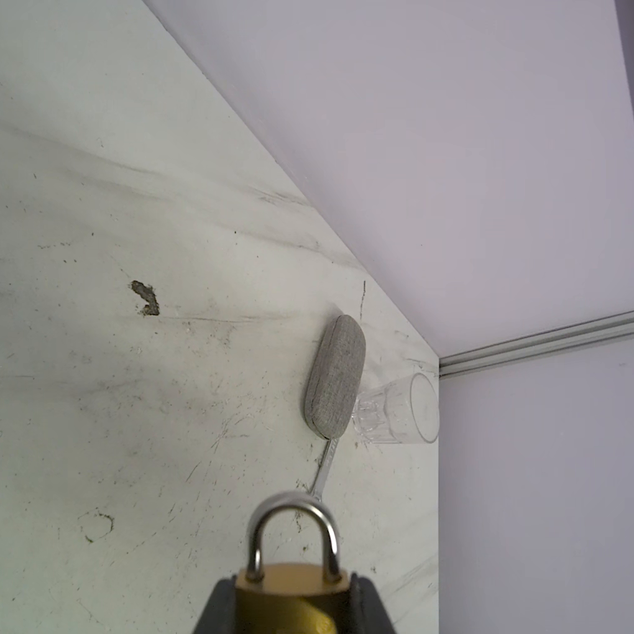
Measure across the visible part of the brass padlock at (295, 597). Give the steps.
Physical size ≈ 2.1 cm
Edges: (237, 597), (347, 597)
Size in the image = 347 - 237 = 110 px
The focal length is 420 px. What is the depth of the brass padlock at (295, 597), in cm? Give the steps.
Depth = focal length × physical size / size in the image = 420 × 2.1 / 110 = 8.0 cm
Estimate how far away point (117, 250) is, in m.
0.34
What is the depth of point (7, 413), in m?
0.26
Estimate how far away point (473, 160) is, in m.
0.52
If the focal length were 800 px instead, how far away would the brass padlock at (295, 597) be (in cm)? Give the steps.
Depth = focal length × physical size / size in the image = 800 × 2.1 / 110 = 15.3 cm
